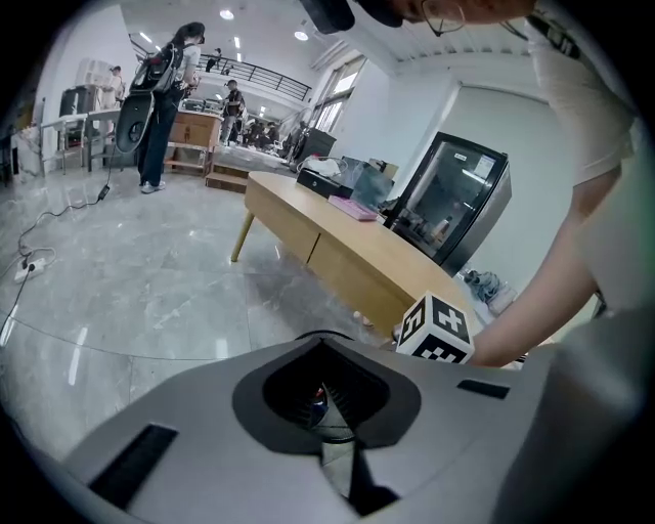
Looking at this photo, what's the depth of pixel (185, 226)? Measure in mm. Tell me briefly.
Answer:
Pixel (185, 226) lies at roughly 766 mm from the camera.
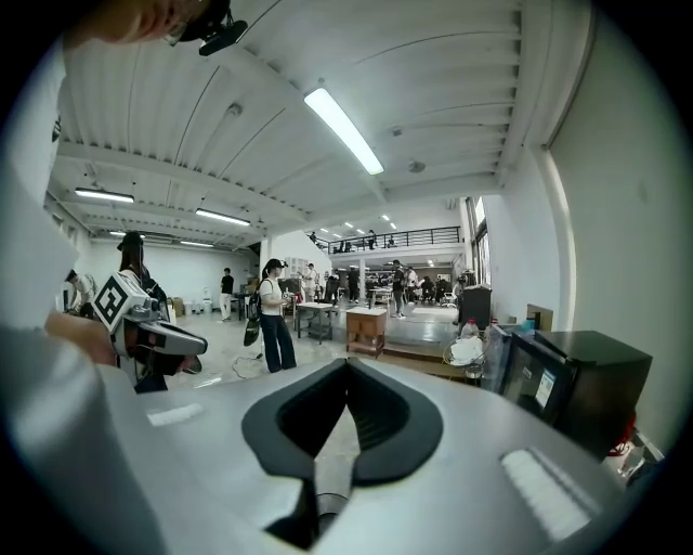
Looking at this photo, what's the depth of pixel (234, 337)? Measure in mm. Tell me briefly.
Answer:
Pixel (234, 337) lies at roughly 3099 mm from the camera.
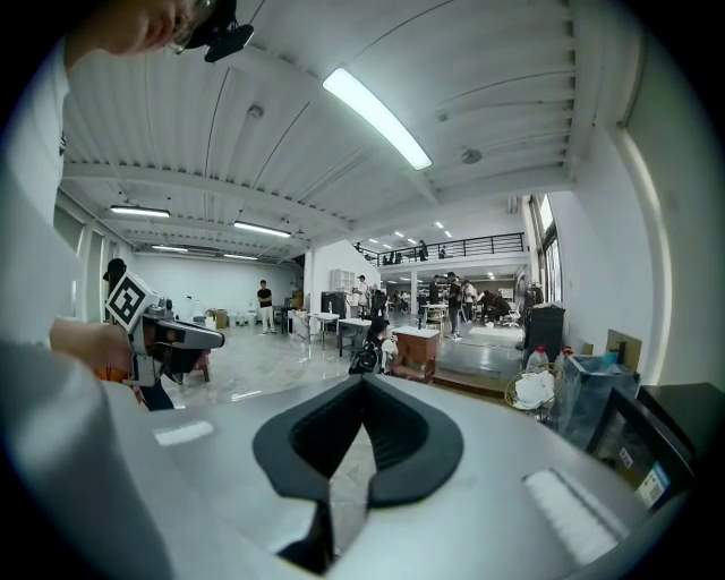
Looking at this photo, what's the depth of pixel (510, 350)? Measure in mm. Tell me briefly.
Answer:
Pixel (510, 350) lies at roughly 2519 mm from the camera.
